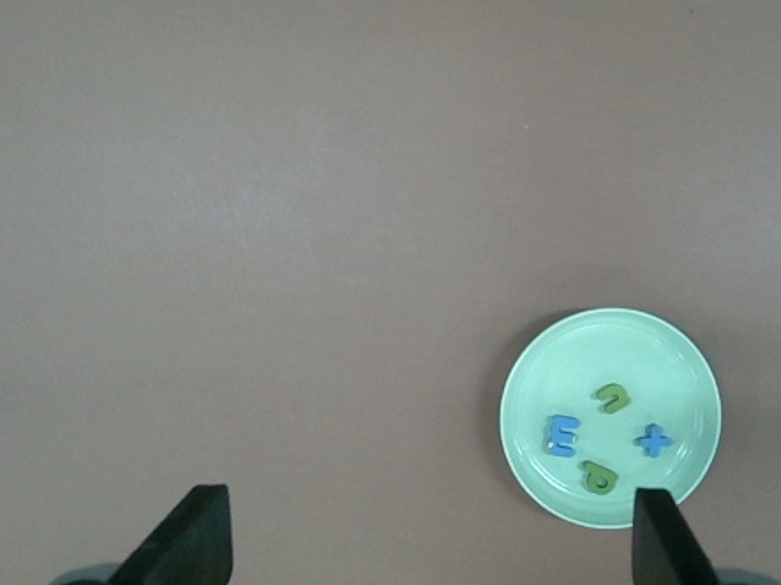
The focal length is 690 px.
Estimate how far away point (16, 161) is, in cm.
62.3
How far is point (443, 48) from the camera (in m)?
0.632
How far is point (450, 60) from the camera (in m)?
0.632
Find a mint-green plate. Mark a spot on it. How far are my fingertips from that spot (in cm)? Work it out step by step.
Where the fingertips would meet: at (431, 526), depth ≈ 16.4 cm
Mint-green plate: at (654, 437), depth ≈ 62.6 cm
Forward = object depth − fingertip depth = 62.6 − 16.4 = 46.2 cm
Right of the fingertips ≈ 17.6 cm
Down from the fingertips ≈ 9.3 cm
Straight-line distance = √(forward² + right² + down²) = √(46.2² + 17.6² + 9.3²) = 50.3 cm
